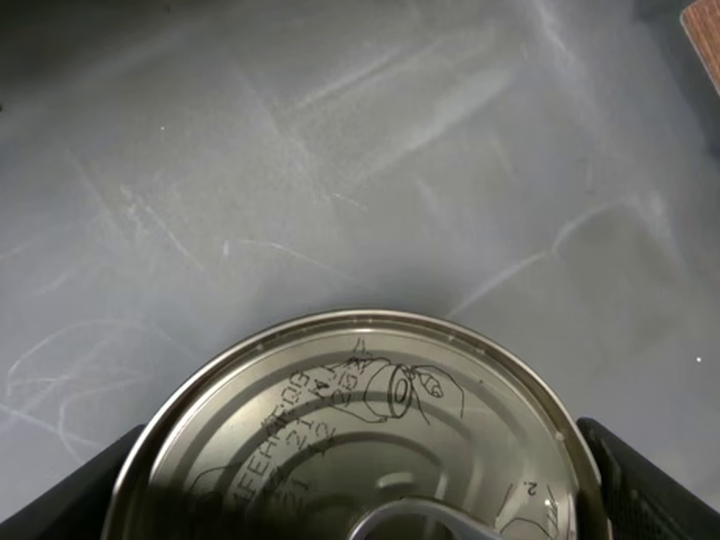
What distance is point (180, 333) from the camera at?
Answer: 10.5 centimetres
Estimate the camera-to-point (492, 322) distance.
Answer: 11.7 centimetres
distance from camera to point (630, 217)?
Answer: 12.2 centimetres
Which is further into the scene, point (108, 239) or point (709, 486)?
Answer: point (709, 486)
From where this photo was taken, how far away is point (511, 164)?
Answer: 11.9 centimetres
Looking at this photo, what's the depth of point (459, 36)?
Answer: 11.7 centimetres
